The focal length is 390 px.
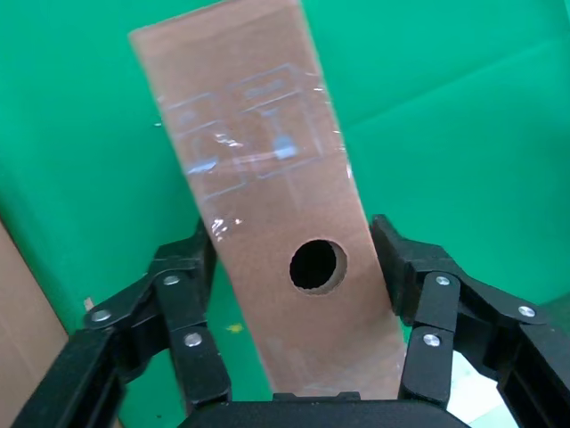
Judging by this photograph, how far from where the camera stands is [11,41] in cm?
25.2

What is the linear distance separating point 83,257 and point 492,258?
13.99 inches

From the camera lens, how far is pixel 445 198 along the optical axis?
0.34m

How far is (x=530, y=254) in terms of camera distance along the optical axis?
370 mm

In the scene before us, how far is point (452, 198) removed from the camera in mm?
341

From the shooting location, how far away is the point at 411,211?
13.27 inches

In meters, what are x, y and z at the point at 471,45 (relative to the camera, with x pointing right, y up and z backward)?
(0.147, 0.132, -0.311)

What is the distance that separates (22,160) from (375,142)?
0.27 meters

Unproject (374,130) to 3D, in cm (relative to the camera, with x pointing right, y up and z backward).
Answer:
(7.1, 6.7, -31.5)

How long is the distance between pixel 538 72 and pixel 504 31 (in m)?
0.05

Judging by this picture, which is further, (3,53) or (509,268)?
(509,268)

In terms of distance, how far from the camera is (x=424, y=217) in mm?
340

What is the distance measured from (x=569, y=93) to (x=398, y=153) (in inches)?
6.15

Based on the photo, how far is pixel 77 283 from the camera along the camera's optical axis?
0.975 ft

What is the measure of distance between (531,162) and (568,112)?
1.98 inches

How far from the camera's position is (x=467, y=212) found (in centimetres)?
34.7

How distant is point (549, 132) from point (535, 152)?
20mm

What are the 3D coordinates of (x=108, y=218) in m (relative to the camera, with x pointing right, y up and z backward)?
(-0.136, -0.004, -0.291)

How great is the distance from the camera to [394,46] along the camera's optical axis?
0.30 meters
